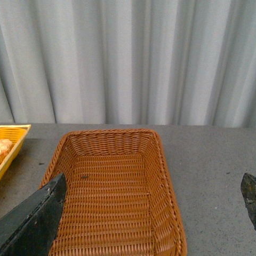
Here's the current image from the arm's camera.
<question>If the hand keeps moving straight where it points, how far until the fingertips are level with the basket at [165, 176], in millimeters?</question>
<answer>Estimated 230 millimeters.</answer>
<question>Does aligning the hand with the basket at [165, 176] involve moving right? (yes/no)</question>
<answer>Yes.</answer>
